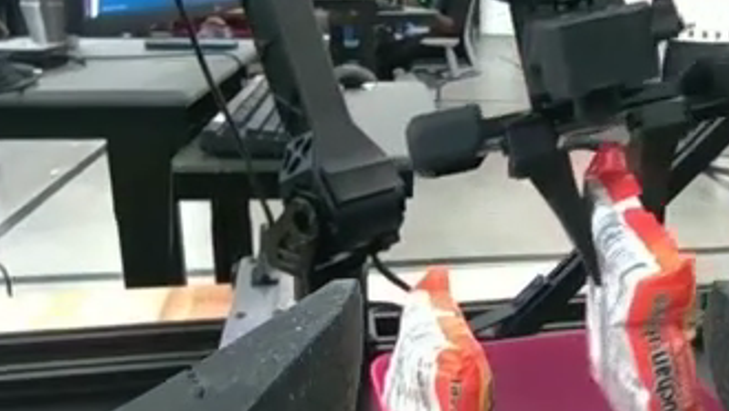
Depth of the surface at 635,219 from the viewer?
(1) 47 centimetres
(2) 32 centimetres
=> (2) 32 centimetres
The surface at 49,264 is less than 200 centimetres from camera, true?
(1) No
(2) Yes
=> (1) No
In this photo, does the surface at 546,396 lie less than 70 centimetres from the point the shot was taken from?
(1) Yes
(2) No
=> (1) Yes
